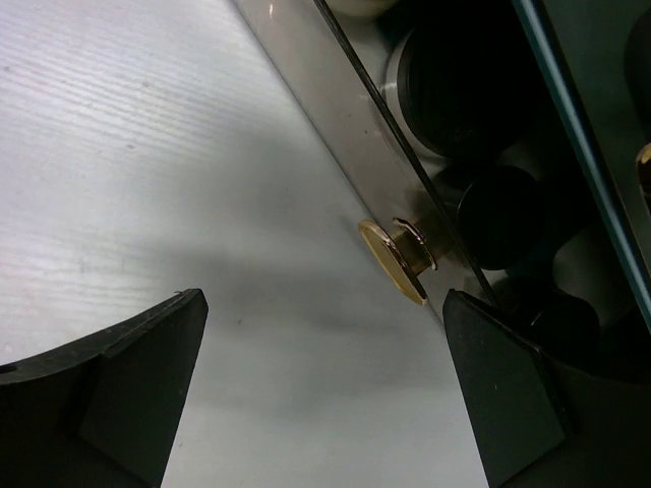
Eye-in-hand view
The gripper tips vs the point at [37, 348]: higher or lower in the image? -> higher
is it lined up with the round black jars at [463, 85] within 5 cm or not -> no
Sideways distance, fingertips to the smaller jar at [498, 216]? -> right by 7.2 cm
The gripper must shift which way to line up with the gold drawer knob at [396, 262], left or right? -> right
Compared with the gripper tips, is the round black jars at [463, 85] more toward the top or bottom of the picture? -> top
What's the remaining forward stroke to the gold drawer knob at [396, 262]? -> 2.4 cm
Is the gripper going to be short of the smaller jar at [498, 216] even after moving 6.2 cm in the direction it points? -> no
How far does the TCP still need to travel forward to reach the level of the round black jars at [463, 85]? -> 6.5 cm
